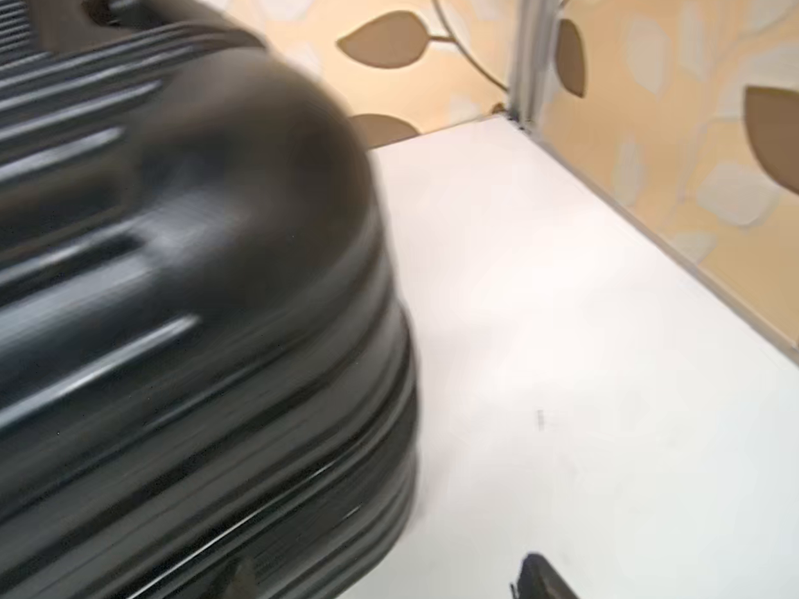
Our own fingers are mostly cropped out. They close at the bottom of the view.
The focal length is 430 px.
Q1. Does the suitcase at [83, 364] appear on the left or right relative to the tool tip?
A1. left

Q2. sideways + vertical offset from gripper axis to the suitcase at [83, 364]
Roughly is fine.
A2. left 6 centimetres and up 5 centimetres

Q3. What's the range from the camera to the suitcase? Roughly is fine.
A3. 9 centimetres

